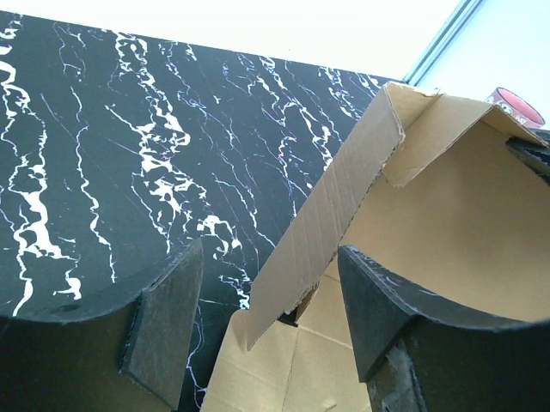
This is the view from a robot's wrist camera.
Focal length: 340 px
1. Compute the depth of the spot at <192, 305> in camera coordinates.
5.2 in
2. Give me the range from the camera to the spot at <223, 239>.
11.6 in
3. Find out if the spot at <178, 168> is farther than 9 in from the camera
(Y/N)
Y
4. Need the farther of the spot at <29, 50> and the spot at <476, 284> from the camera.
the spot at <29, 50>
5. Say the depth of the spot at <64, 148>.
11.4 in
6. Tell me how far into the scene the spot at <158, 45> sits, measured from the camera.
17.7 in
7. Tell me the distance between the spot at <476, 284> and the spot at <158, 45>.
18.2 in
